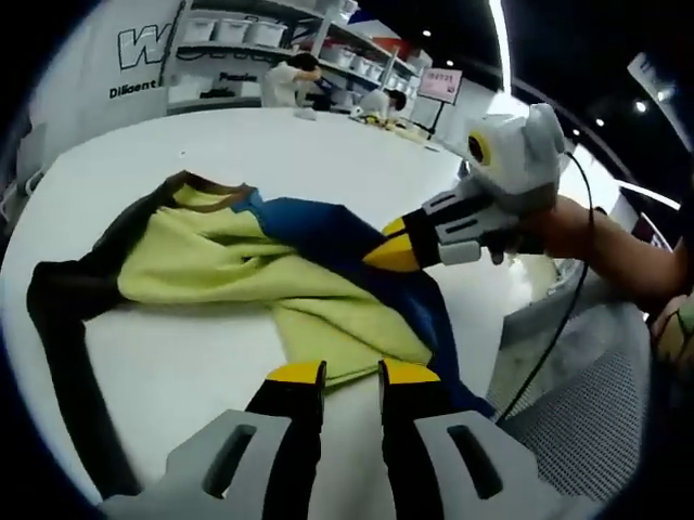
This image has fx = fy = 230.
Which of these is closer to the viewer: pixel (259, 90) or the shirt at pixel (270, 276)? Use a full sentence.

Between pixel (259, 90) and the shirt at pixel (270, 276), the one more in the foreground is the shirt at pixel (270, 276).

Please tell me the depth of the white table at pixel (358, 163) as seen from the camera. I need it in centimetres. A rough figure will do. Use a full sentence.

The camera is separated from the white table at pixel (358, 163) by 50 centimeters.

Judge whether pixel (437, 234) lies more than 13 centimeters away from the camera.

Yep

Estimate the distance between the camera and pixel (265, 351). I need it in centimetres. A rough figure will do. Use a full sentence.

The image puts pixel (265, 351) at a depth of 14 centimeters.

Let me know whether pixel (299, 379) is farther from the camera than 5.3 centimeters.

Yep

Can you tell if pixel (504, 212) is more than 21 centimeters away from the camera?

Nope

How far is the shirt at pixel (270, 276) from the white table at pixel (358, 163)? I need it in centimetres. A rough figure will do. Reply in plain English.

Straight-line distance, the shirt at pixel (270, 276) to the white table at pixel (358, 163): 42 centimeters.

